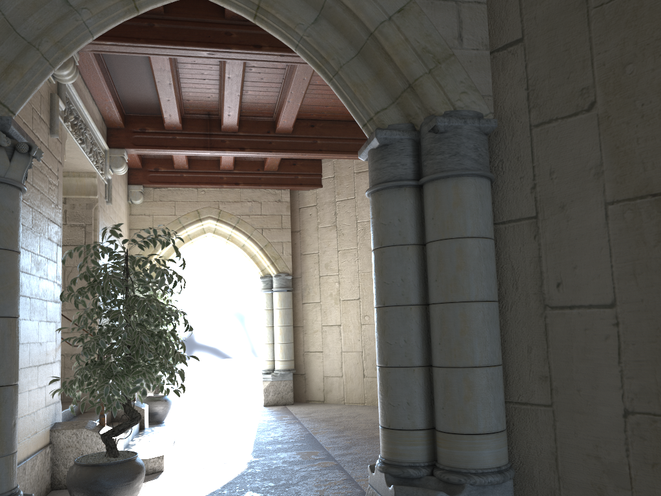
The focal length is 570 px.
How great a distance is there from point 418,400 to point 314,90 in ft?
13.9

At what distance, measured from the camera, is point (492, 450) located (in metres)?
2.00

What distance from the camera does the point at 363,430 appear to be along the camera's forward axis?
552 cm

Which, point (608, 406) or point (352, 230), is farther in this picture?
point (352, 230)

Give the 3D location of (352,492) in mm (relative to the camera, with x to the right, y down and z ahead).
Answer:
(134, 1306, 3429)

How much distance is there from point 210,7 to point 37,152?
2.36 meters

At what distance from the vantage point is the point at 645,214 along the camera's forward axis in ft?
5.92

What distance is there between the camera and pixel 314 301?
7.86 meters

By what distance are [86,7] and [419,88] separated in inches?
49.1

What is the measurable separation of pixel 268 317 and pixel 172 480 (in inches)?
160

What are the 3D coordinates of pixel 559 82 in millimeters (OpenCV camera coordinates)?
(818, -687, 2045)

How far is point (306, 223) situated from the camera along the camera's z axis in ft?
26.3

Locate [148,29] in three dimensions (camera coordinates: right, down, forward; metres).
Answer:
(-1.24, -1.66, 3.88)

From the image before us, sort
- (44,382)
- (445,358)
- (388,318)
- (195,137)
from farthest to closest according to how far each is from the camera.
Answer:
(195,137)
(44,382)
(388,318)
(445,358)

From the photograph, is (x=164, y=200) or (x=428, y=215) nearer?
(x=428, y=215)

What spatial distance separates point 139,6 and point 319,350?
598 centimetres

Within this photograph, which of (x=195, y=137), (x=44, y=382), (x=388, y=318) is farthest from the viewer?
(x=195, y=137)

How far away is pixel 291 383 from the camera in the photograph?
7.65 meters

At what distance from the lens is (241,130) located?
6.24 m

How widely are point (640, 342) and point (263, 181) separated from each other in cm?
642

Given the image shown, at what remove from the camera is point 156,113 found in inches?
237

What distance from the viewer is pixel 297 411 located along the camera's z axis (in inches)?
274

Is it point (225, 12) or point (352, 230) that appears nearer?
point (225, 12)
